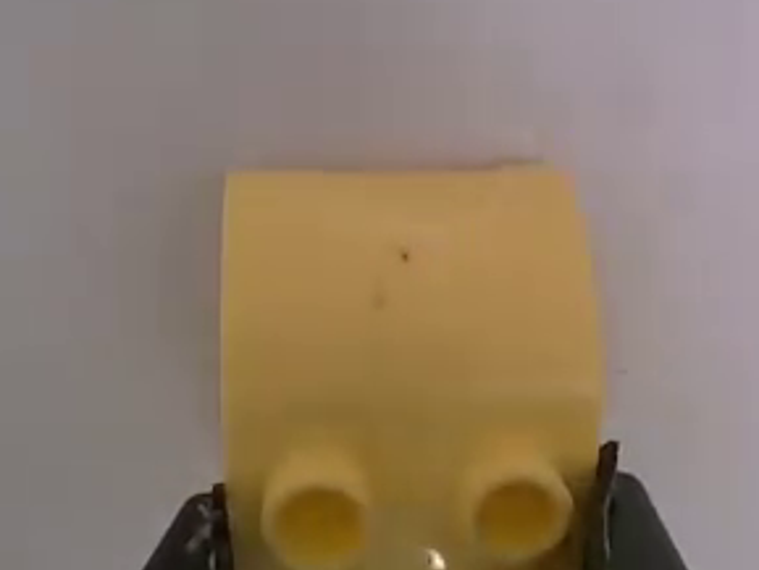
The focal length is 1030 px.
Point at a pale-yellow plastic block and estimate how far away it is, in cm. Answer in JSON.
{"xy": [413, 342], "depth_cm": 8.1}
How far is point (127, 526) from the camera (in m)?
0.108
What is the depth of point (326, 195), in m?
0.093
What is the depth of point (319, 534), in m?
0.081
